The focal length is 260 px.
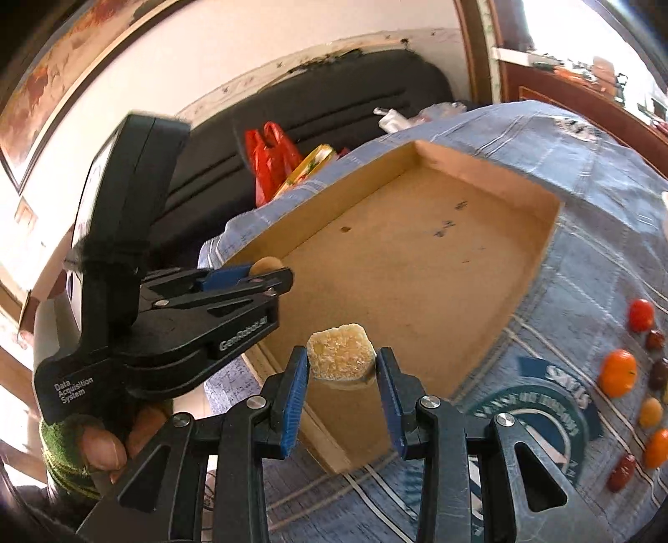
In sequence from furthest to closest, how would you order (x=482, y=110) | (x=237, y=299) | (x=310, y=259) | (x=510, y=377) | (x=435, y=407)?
(x=482, y=110), (x=310, y=259), (x=510, y=377), (x=237, y=299), (x=435, y=407)

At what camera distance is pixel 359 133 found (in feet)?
3.114

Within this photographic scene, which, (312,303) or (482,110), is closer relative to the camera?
(312,303)

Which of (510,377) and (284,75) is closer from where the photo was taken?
(510,377)

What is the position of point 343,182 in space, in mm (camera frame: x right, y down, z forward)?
(3, -114, 264)

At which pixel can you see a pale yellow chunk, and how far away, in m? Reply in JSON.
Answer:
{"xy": [340, 351], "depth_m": 0.113}

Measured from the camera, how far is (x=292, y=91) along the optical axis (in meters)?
0.866

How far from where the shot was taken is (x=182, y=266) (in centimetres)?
105.5

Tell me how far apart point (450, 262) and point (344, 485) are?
0.193 meters

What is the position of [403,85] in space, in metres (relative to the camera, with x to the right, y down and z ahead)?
(0.289, -0.933, 0.888)

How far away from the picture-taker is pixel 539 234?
19.8 centimetres

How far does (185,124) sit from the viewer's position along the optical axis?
0.220 ft

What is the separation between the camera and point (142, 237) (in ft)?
0.216

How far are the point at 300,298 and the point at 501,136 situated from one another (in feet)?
1.359

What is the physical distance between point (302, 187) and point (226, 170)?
896 mm

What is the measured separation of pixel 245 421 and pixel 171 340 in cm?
3.7

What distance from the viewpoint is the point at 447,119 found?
37.2 centimetres

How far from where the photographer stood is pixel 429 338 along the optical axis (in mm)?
177
